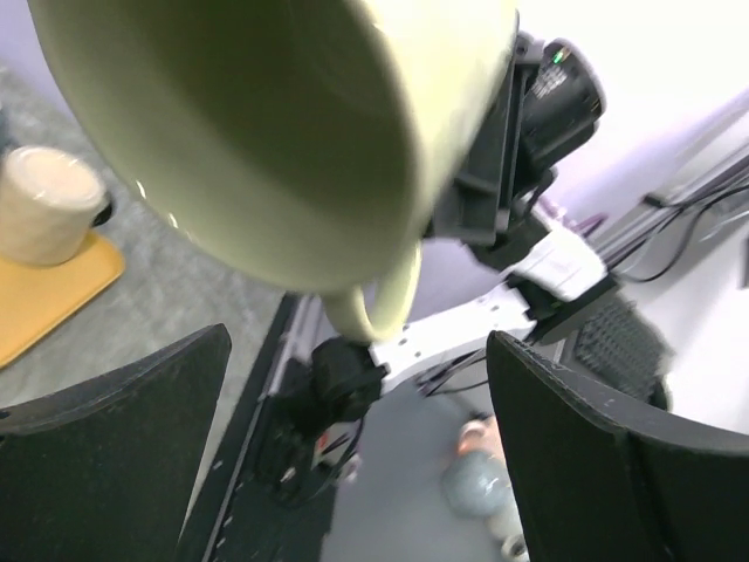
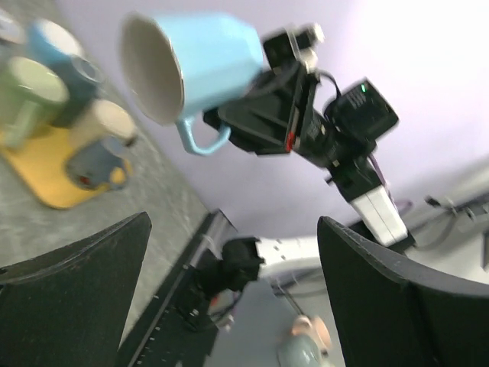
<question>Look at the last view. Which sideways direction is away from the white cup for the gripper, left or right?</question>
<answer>right</answer>
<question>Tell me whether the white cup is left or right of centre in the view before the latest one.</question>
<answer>left</answer>
